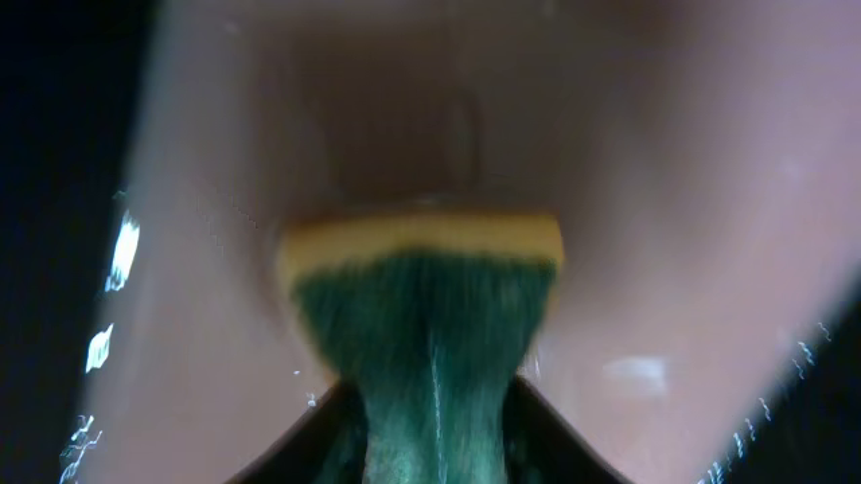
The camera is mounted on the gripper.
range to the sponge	9 centimetres
